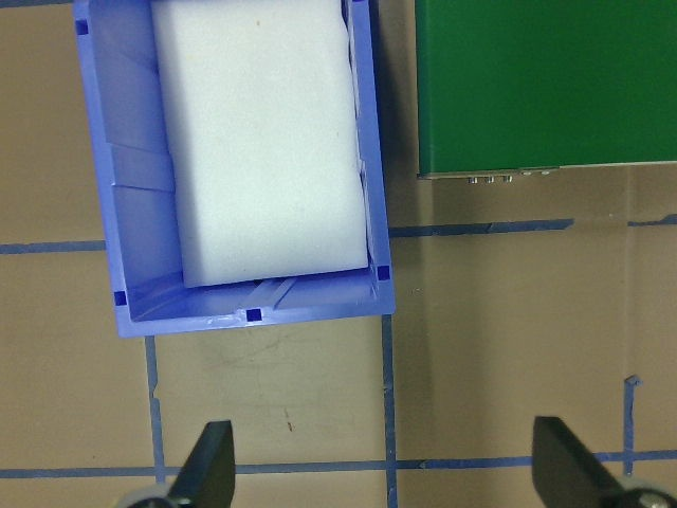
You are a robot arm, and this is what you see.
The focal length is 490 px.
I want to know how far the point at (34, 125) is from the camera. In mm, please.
482 mm
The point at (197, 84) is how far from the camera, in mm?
437 mm
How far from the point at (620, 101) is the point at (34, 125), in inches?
21.0 in
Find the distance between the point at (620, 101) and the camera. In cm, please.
39.1 cm
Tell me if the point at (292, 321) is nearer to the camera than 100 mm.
No
